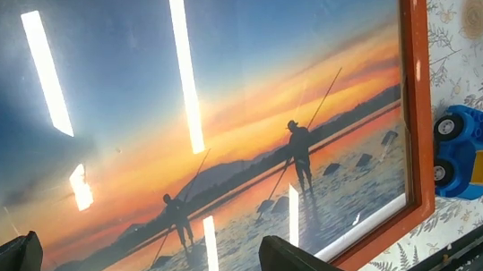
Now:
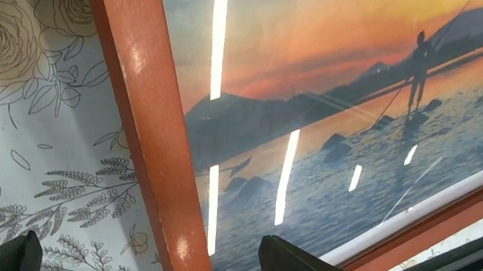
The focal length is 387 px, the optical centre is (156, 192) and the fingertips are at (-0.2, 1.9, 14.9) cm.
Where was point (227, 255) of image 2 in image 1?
out of view
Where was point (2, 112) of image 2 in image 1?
out of view
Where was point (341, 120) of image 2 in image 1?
[115, 270]
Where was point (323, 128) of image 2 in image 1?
out of view
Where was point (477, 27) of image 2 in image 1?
[221, 177]
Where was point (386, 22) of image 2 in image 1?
[127, 197]
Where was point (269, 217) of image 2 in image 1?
out of view
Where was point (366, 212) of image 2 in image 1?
out of view
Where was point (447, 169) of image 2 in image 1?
out of view
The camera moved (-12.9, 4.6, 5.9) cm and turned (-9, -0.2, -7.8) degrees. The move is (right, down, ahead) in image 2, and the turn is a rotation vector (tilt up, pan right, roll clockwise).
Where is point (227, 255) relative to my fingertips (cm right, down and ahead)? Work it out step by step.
In image 1: out of view, so can't triangulate
Estimated depth ≈ 21.3 cm
Right of the camera = (x − centre x) × depth ÷ focal length = (227 − 156) × 21.3 ÷ 387 = 3.9 cm
Down from the camera = (y − centre y) × depth ÷ focal length = (255 − 192) × 21.3 ÷ 387 = 3.5 cm
Offset = (right, down, depth) − fingertips = (3.9, 3.5, 21.3) − (-0.2, 1.9, 14.9) = (4.1, 1.6, 6.4) cm
Is that point where the fingertips would close? no
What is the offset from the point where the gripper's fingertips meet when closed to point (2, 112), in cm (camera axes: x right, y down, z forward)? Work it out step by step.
In image 1: out of view, so can't triangulate
Estimated depth ≈ 18.1 cm
Right of the camera = (x − centre x) × depth ÷ focal length = (2 − 156) × 18.1 ÷ 387 = -7.2 cm
Down from the camera = (y − centre y) × depth ÷ focal length = (112 − 192) × 18.1 ÷ 387 = -3.7 cm
Offset = (right, down, depth) − fingertips = (-7.2, -3.7, 18.1) − (-0.2, 1.9, 14.9) = (-7.0, -5.6, 3.2) cm
Is that point where the fingertips would close? no
